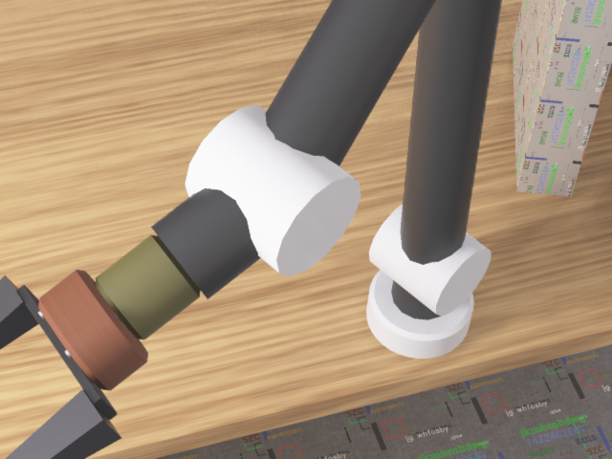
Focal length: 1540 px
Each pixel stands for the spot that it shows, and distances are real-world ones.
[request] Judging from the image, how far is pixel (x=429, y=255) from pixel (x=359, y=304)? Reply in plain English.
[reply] It's about 0.14 m.
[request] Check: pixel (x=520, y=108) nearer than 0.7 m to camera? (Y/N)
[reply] N
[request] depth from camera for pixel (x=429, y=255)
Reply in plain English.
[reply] The camera is 1.26 m from pixel (x=429, y=255).
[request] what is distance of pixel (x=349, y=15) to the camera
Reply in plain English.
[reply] Its depth is about 0.90 m.
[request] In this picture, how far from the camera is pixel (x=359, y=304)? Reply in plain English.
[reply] It's about 1.38 m away.
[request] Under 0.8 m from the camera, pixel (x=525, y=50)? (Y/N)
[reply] N
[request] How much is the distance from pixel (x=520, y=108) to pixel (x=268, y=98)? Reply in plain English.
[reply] approx 0.25 m
